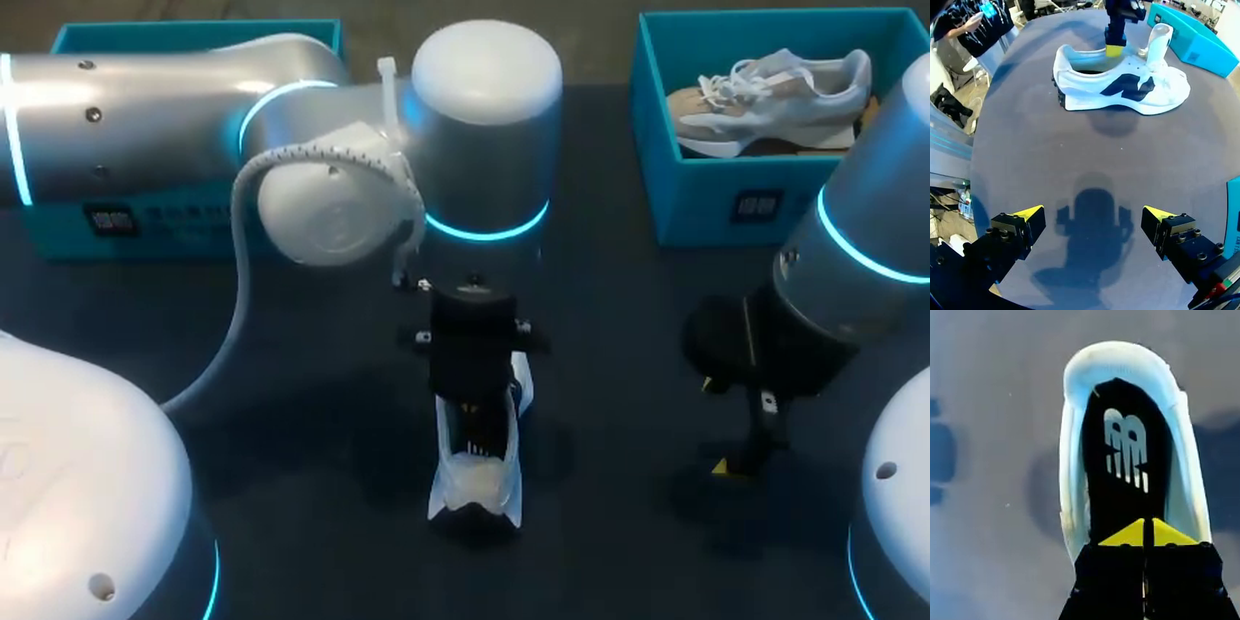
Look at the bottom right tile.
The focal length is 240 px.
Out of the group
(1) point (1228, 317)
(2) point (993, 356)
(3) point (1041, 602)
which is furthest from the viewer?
(3) point (1041, 602)

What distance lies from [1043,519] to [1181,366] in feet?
0.630

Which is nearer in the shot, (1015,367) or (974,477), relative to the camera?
(1015,367)

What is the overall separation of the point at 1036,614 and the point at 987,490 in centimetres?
15.7

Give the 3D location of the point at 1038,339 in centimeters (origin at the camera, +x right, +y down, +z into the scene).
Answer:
(-5.2, -11.9, 20.9)

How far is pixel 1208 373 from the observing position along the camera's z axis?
176 millimetres

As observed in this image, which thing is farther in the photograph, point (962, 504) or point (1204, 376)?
point (962, 504)

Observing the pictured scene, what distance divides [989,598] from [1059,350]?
0.310 meters

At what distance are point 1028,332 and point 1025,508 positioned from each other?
0.174 meters

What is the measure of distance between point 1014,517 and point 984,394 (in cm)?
12.8

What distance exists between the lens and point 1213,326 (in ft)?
0.551

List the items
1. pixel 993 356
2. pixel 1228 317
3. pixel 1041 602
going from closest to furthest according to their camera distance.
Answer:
pixel 1228 317, pixel 993 356, pixel 1041 602

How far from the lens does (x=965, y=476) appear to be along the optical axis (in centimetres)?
24.5

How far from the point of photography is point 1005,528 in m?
0.240

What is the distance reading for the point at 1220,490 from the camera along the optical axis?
0.185 metres

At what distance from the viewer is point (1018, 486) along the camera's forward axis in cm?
22.9

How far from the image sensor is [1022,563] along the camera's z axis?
0.790 ft

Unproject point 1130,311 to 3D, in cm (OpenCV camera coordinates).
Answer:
(3.5, -14.3, 18.6)

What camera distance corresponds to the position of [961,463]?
0.245 meters

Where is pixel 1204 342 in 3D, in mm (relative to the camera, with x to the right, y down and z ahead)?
(104, -110, 173)

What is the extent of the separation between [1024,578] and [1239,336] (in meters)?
0.339

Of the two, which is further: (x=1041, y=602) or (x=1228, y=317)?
(x=1041, y=602)

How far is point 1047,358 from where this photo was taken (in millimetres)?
209
